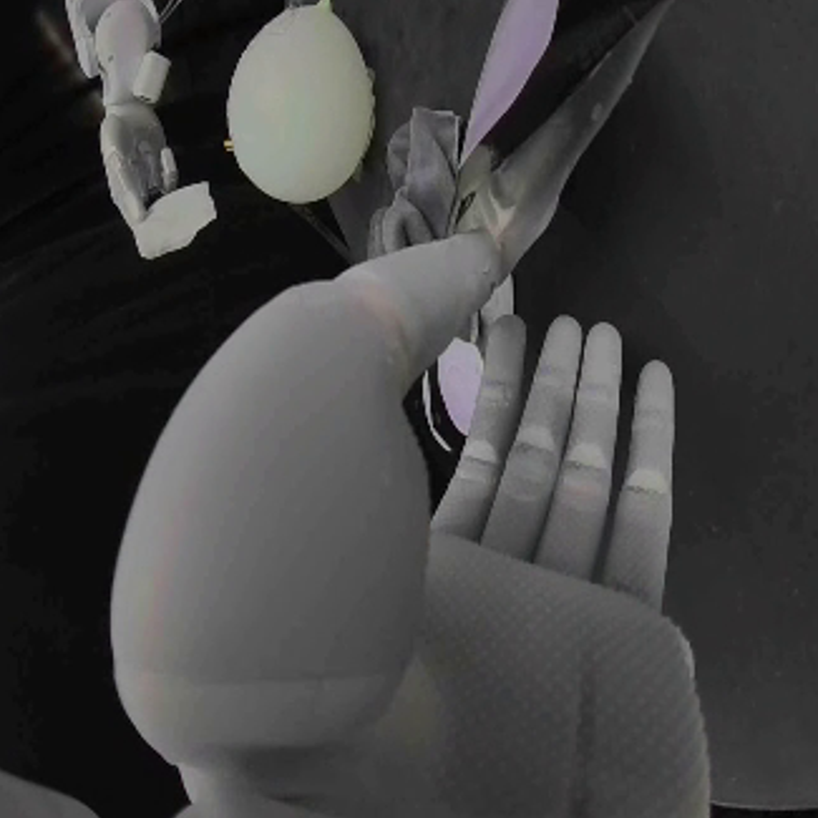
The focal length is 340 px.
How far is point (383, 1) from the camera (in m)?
0.27
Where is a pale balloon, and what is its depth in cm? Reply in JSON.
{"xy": [303, 112], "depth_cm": 29.0}
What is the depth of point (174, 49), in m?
0.81
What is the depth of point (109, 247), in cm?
86.1
